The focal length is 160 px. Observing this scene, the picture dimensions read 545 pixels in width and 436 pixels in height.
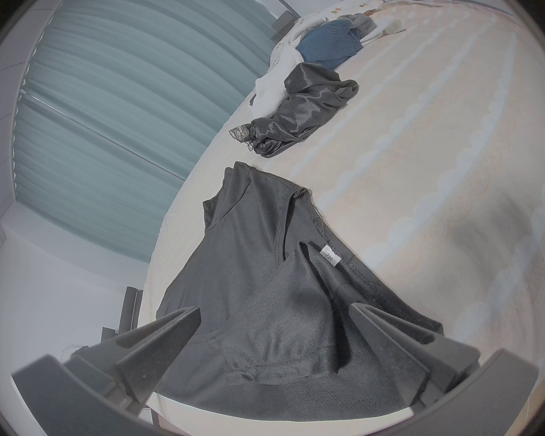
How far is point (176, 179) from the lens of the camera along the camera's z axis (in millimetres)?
1532

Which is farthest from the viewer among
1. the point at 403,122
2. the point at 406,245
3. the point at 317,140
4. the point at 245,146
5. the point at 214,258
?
the point at 245,146

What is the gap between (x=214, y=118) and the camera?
128.8 centimetres

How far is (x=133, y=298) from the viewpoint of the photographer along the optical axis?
1.639m

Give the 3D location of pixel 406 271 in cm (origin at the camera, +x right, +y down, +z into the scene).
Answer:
(9.2, 3.5, 8.9)

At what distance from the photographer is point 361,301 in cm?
9.6

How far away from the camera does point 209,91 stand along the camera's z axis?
1.128m

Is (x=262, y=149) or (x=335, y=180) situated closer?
(x=335, y=180)

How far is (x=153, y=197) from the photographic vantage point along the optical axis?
5.130ft

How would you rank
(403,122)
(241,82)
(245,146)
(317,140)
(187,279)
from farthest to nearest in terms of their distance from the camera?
(241,82) → (245,146) → (187,279) → (317,140) → (403,122)

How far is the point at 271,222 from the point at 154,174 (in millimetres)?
1764

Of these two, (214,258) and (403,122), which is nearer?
(403,122)

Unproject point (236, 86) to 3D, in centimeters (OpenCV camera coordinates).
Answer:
(-30.1, -112.6, 117.3)

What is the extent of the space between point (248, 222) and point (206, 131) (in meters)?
1.472

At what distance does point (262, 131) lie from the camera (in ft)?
0.887

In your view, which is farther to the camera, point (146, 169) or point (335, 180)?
point (146, 169)

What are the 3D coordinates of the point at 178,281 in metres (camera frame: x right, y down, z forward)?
(-0.250, 0.167, 0.377)

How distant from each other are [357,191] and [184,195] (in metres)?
0.966

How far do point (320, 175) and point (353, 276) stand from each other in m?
0.121

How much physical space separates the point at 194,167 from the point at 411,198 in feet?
4.174

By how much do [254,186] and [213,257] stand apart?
147 millimetres

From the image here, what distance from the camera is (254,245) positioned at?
8.37 inches

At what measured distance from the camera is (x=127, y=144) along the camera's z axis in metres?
1.136
